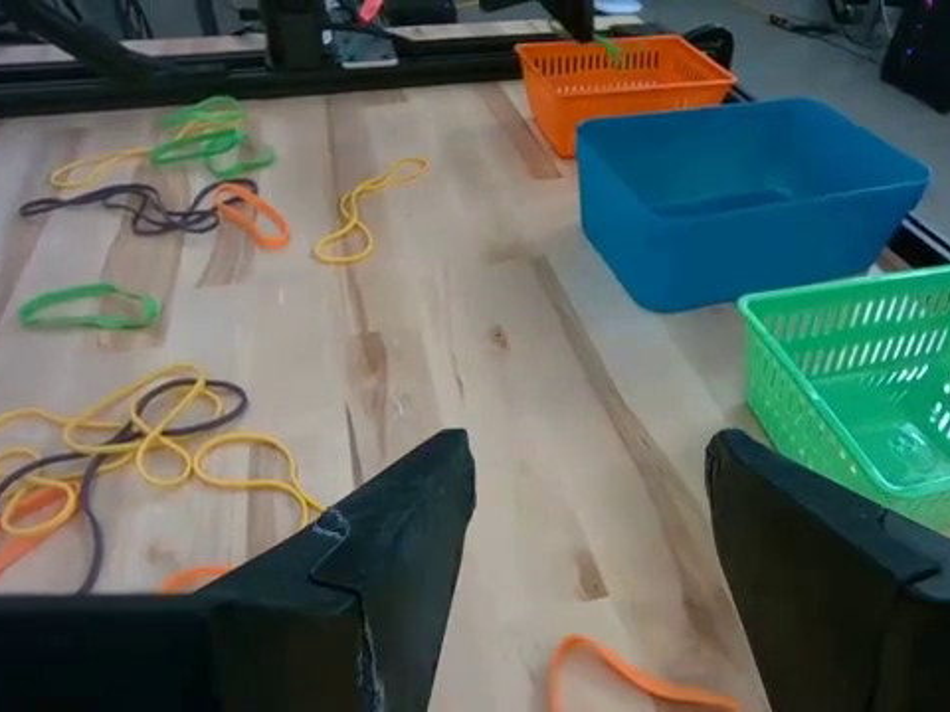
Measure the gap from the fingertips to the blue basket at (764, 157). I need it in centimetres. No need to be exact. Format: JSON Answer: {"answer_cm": 42}
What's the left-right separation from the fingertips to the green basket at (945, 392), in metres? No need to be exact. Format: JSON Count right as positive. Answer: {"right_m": 0.20}
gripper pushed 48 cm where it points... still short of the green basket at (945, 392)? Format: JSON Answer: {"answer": false}
